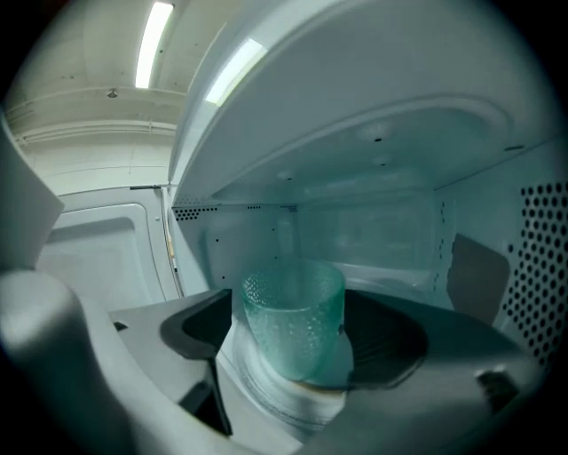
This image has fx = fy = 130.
**How much distance separates the camera from pixel <386, 202> in meters? Round it.**
0.21

**Is pixel <217, 259> less than 0.31m out from the lens? (yes/no)**
yes

**Given pixel <185, 294> and pixel <396, 203>, return the one farther from the camera.**
pixel <396, 203>

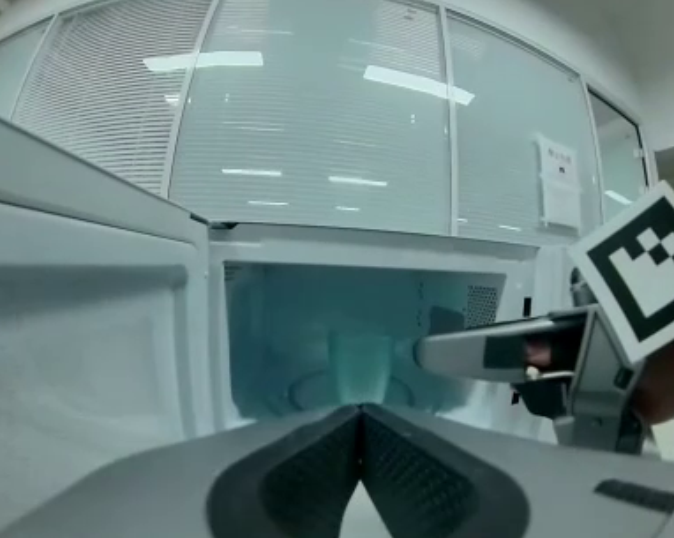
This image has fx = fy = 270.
**How much distance separates the camera from pixel <399, 235> in meters? Round it.**
0.23

**Is pixel <341, 120> less than 1.5m out from the lens? (yes/no)**
yes

**Given pixel <583, 189> and pixel <323, 152>, return the one farther from the camera.**
pixel <583, 189>

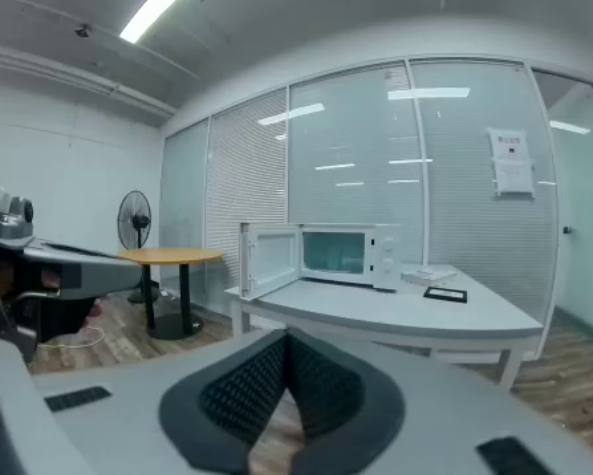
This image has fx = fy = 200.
**How much distance separates the camera from pixel <170, 321> in meters? Round it.**
1.74

**Is pixel <220, 199> less than 3.9m out from the lens? (yes/no)**
yes

**Given pixel <189, 320> and pixel <461, 158>, return the one farther from the camera.**
pixel <189, 320>

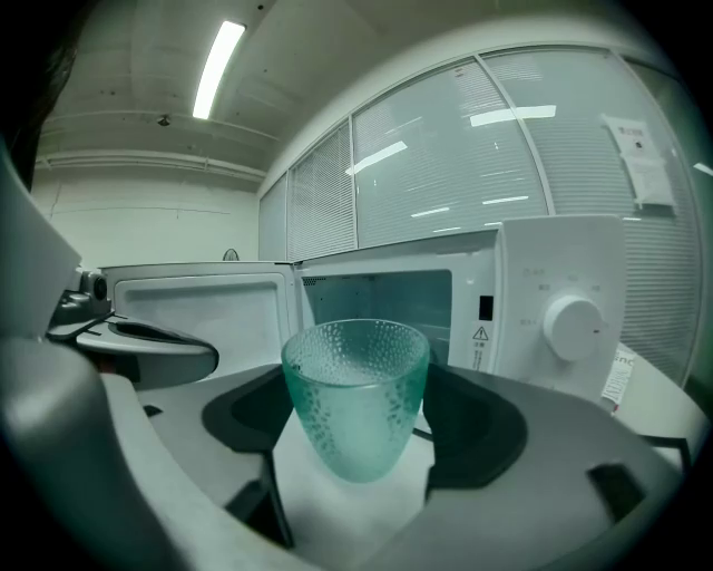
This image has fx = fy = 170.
**How much distance separates the camera from pixel <210, 253> in meters? Round it.**
2.21

**Is pixel <231, 216> less than 4m out from the lens? (yes/no)**
yes

**Given pixel <222, 356> and pixel <309, 165>, return the one farther from the camera.**
pixel <309, 165>

